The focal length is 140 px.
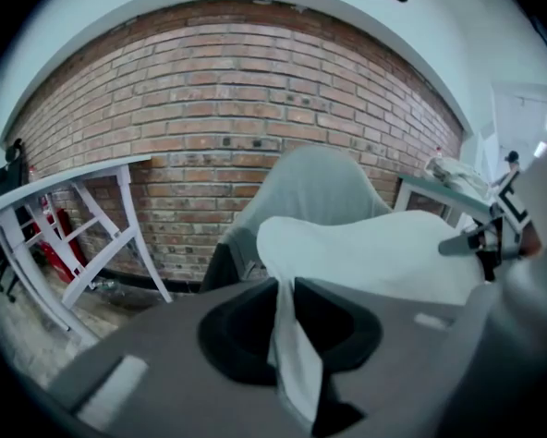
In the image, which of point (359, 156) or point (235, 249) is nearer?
point (235, 249)

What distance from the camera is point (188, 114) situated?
0.377m

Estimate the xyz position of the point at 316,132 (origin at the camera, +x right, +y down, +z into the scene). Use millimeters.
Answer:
(164, -336, 469)

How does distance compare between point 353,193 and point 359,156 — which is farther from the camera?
point 359,156

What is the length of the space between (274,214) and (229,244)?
0.152 metres

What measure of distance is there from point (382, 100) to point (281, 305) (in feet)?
2.869

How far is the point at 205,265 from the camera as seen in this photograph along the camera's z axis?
666 millimetres

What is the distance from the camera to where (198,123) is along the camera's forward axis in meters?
0.398

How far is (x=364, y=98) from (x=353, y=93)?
0.065 meters

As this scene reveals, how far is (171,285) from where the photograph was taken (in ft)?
2.264

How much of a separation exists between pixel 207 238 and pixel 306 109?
0.673 meters

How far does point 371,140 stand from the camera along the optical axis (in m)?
0.507

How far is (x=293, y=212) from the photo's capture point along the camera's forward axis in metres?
0.372

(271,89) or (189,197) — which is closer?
(271,89)

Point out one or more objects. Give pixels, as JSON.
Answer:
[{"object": "white cushion", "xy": [295, 348]}]

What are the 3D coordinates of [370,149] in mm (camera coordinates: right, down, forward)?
(459, -329, 525)

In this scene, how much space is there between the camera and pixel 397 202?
65.4 centimetres

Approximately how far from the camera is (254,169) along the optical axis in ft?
1.647
